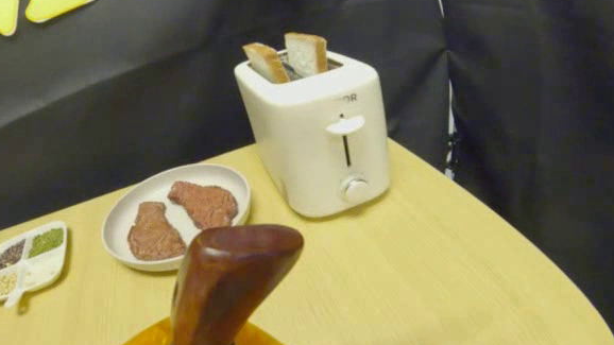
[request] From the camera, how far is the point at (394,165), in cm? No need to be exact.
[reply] 47
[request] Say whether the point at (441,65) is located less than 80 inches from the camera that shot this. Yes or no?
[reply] Yes
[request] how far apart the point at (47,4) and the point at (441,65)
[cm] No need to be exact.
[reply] 96
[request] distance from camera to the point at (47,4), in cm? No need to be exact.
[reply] 42
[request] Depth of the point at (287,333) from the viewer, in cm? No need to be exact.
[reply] 26
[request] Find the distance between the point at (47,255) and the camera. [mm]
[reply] 361
